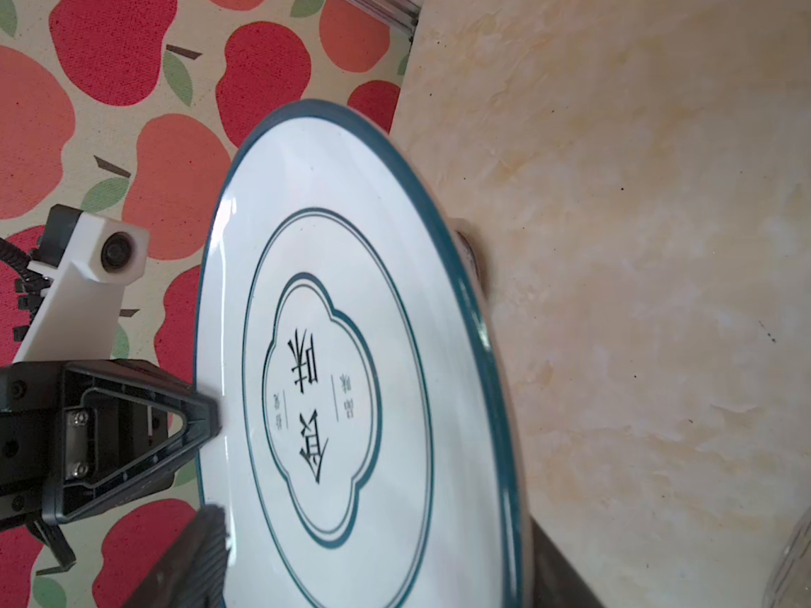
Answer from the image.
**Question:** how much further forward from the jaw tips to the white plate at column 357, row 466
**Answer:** Still 2.5 centimetres.

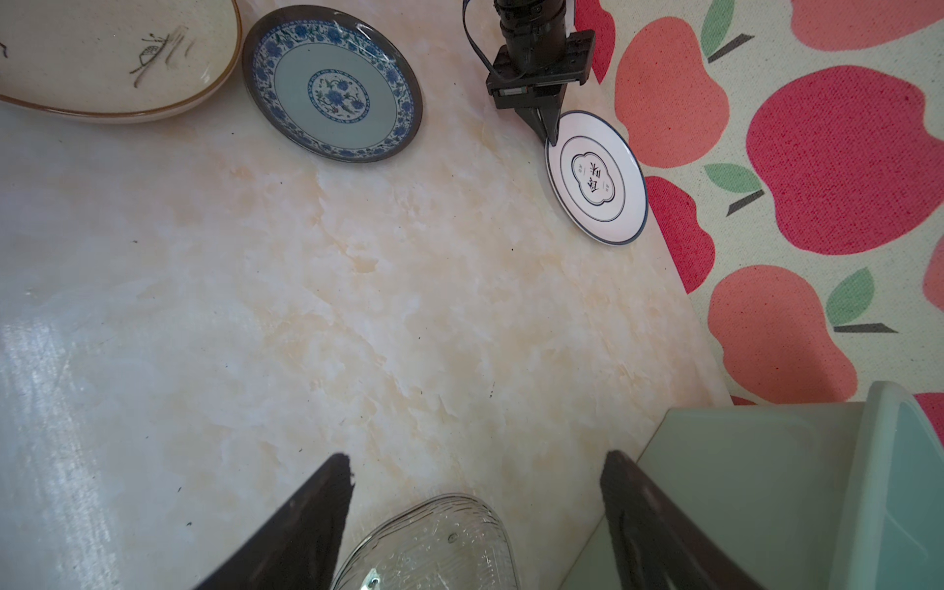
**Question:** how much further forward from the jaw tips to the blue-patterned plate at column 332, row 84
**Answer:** Still 29.6 centimetres.

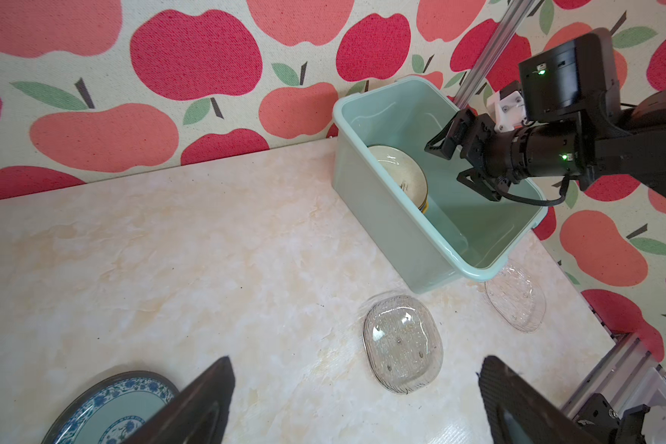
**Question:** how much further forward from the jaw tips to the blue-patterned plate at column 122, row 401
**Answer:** Still 14.8 centimetres.

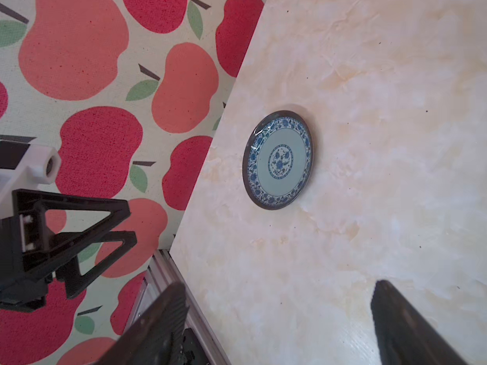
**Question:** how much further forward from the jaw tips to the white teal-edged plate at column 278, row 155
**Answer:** Still 32.4 centimetres.

